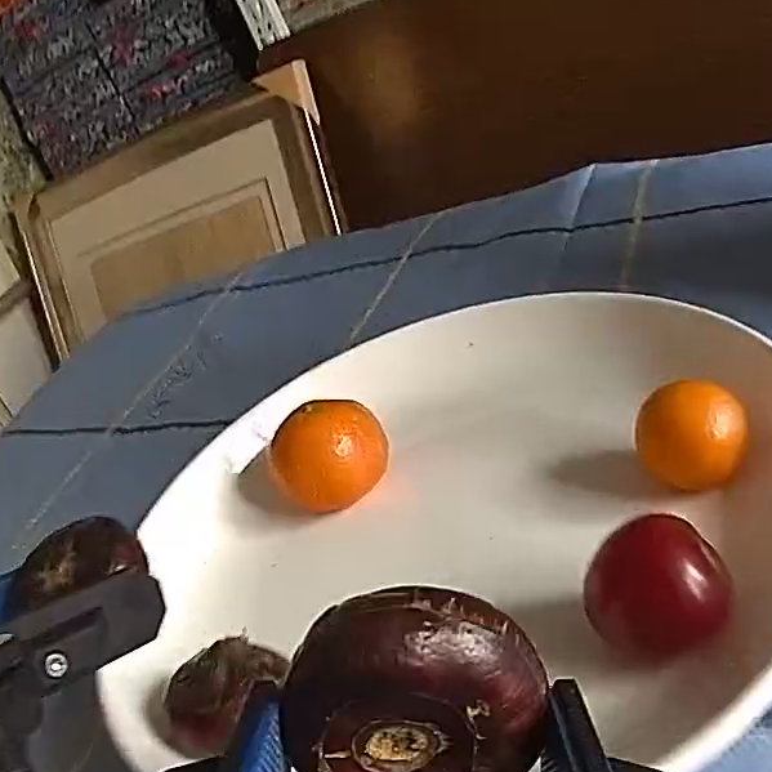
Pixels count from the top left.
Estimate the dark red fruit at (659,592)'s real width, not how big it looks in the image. Around 3.7 centimeters
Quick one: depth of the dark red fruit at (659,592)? Around 19.1 centimeters
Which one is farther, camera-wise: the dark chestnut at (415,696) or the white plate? The white plate
